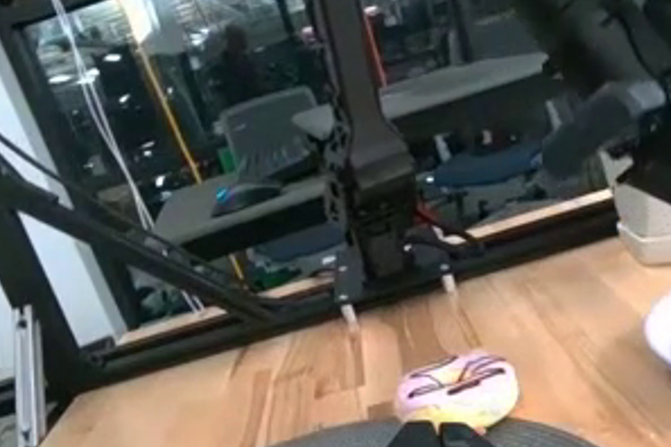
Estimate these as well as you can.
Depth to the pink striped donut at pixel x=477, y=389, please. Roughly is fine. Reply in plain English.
Roughly 47 cm from the viewpoint.

